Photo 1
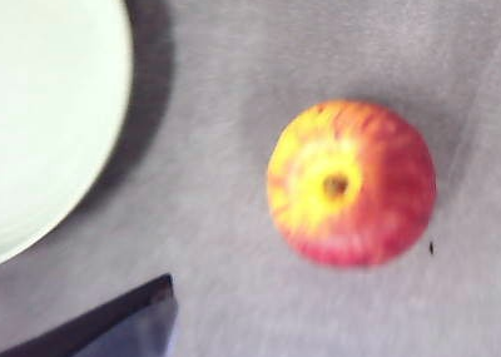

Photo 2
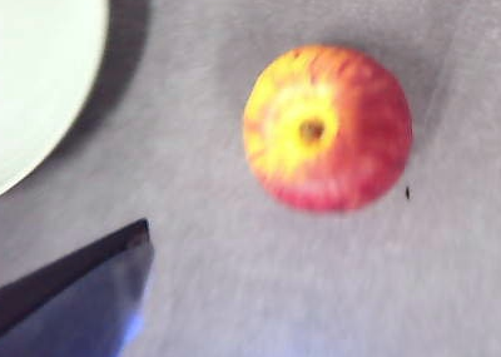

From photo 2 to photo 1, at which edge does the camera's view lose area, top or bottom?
Bottom
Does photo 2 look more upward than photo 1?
No
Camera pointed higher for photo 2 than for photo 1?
No
